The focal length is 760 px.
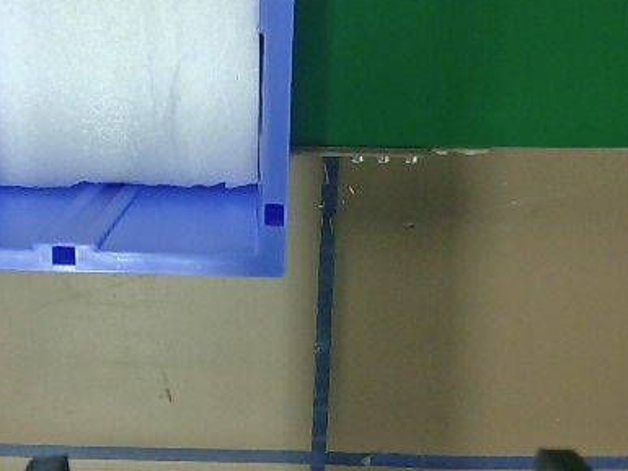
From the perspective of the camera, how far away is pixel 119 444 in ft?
1.687

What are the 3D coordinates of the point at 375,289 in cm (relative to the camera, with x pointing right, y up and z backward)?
(3.9, -3.5, -49.7)

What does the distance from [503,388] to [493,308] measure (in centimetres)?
5.7

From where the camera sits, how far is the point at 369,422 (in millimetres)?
523

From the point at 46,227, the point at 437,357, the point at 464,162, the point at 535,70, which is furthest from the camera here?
the point at 437,357

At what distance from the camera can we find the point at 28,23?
405mm

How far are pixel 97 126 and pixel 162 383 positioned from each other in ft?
0.600

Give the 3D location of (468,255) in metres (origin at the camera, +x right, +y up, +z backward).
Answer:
(0.098, -0.012, -0.496)

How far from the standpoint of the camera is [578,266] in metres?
0.503

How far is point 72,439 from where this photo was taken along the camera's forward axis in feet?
1.677

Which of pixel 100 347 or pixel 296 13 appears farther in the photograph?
pixel 100 347

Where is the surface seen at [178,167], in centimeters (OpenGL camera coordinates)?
(-7.9, 4.0, -43.4)

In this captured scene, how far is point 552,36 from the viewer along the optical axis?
39.4 cm

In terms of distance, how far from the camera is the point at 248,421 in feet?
1.693

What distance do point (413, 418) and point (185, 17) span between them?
302 mm

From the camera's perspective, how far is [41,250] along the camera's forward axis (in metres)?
0.333

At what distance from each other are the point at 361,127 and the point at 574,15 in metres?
0.120

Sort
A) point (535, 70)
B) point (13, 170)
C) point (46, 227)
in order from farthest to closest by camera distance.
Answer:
1. point (13, 170)
2. point (535, 70)
3. point (46, 227)

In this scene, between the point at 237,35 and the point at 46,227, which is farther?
the point at 237,35

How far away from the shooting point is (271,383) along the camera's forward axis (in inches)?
20.08

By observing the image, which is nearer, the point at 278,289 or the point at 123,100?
the point at 123,100

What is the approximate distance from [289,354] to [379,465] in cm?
10.2

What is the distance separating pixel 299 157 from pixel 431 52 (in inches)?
4.52
